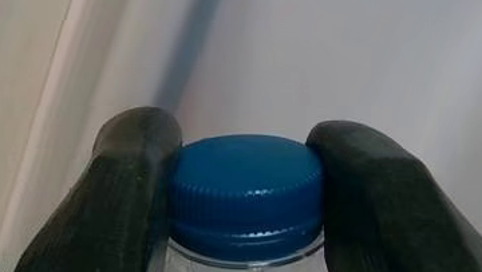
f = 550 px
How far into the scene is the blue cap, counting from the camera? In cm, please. 8.2 cm
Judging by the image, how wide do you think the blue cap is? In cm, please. 2.4 cm
